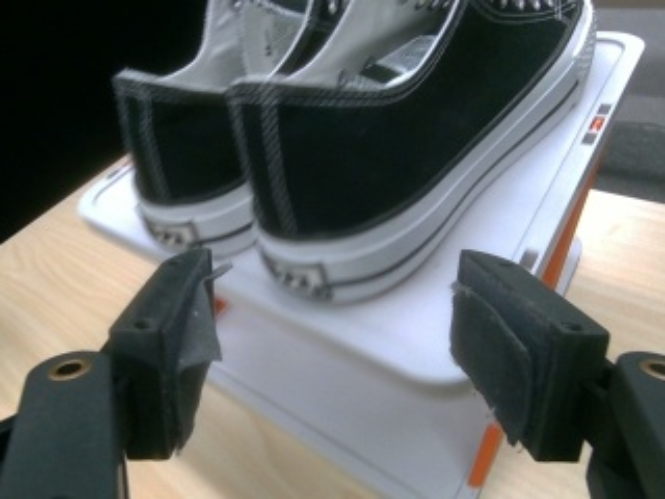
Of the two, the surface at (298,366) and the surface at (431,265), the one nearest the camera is the surface at (431,265).
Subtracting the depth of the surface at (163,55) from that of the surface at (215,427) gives -789 mm.
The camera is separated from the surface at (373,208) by 165 mm.
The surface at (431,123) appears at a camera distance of 173 mm.
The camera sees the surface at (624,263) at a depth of 376 mm.
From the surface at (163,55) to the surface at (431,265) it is 1160 mm.
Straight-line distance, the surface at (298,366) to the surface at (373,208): 212 mm.
